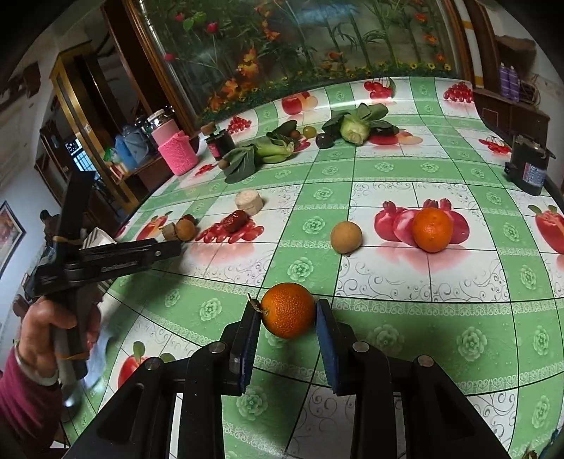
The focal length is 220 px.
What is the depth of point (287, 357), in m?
0.125
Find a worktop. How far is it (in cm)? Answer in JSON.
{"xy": [441, 311], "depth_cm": 10.8}
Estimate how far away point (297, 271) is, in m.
0.170
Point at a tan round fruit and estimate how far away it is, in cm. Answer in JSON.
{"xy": [346, 237], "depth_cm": 15.3}
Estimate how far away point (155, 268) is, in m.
0.245
